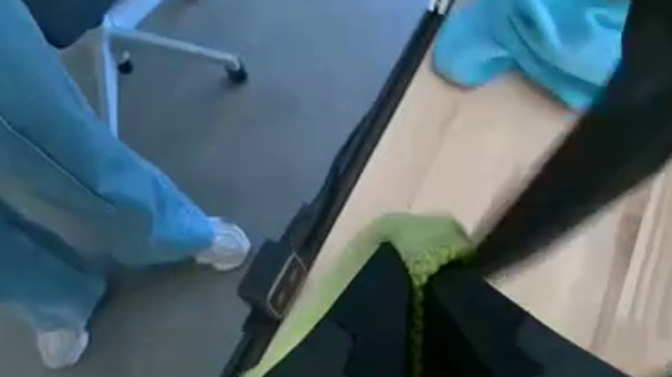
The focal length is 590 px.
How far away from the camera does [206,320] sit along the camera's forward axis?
4.229 feet

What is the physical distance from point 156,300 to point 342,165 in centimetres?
94.9

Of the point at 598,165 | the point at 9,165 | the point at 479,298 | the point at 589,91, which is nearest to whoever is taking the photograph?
the point at 479,298

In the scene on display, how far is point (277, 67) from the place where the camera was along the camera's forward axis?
5.133ft

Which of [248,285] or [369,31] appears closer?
[248,285]

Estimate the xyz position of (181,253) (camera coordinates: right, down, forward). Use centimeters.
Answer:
(-32.1, 13.4, 123.3)

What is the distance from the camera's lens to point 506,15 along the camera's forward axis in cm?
53.6

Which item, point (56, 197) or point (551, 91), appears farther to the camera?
point (56, 197)

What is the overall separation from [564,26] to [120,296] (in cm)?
114.4

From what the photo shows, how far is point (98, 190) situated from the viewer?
92.9 cm

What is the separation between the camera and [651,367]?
1.371ft

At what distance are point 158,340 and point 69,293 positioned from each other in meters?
0.218

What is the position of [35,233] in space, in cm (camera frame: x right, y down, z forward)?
(-52.5, 7.8, 103.4)

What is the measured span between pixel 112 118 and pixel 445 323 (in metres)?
1.448

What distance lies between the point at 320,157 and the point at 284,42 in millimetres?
387

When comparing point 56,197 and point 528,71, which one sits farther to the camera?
point 56,197

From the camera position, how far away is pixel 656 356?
0.420m

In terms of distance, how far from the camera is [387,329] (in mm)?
71

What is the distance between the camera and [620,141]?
10.5 centimetres

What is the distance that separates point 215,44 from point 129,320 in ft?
2.524

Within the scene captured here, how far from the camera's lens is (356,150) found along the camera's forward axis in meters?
0.514

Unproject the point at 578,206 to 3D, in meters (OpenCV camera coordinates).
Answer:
(0.046, 0.003, 0.109)

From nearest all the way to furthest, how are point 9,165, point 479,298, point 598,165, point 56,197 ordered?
point 479,298 < point 598,165 < point 9,165 < point 56,197
